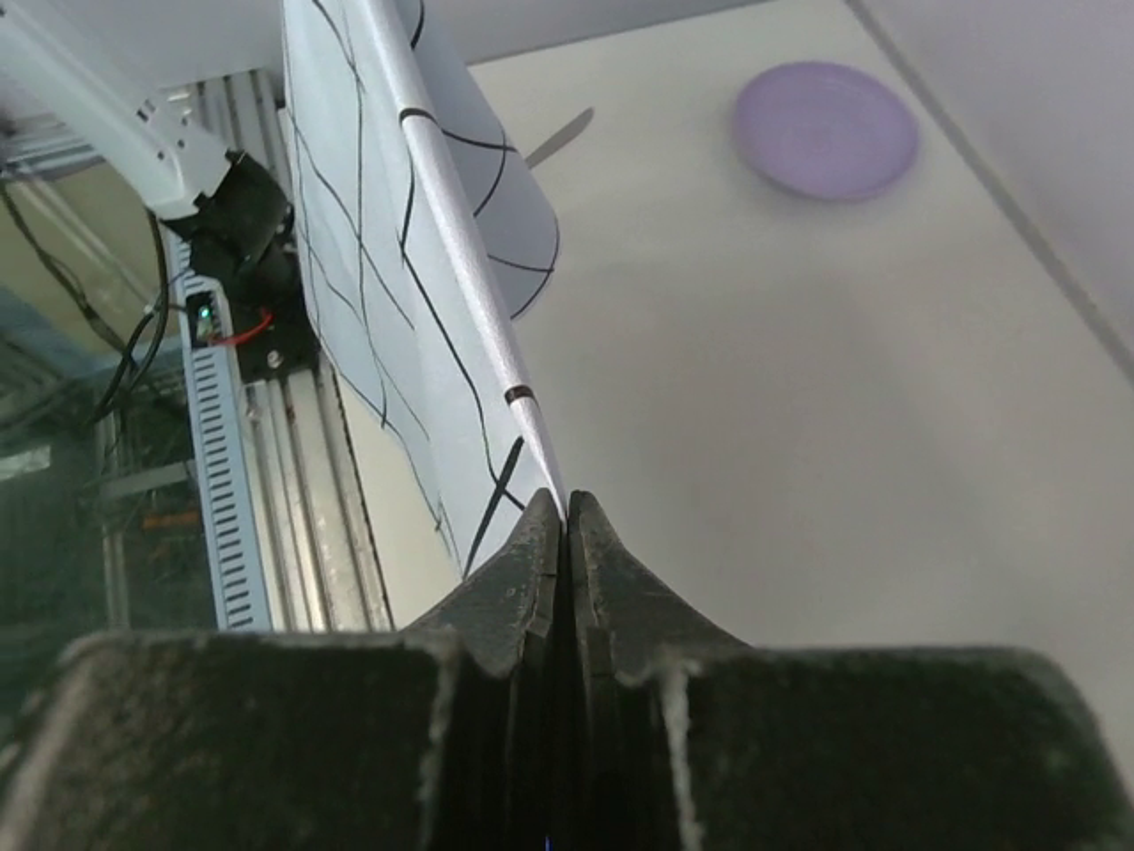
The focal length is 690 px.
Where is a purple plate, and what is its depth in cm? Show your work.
Location: (821, 128)
Edges: (735, 108), (914, 153)
Apparent size = √((914 - 735)² + (153 - 108)²) = 185 px
Actual size ≈ 19.7 cm
Depth = focal length × actual size / apparent size = 690 × 19.7 / 185 = 73.5 cm
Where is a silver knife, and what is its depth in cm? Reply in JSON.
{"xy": [576, 124], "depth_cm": 76.6}
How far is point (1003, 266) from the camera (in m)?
0.698
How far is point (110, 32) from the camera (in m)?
0.715
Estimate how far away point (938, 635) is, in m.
0.548
